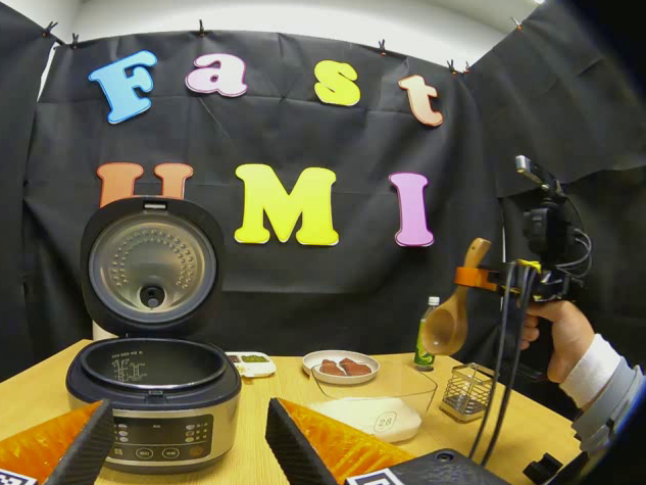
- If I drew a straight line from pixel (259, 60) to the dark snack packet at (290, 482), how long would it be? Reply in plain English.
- This image doesn't seem to have a dark snack packet in it.
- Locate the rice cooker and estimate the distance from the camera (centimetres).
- (155, 399), 25.7 centimeters
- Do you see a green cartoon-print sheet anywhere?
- no
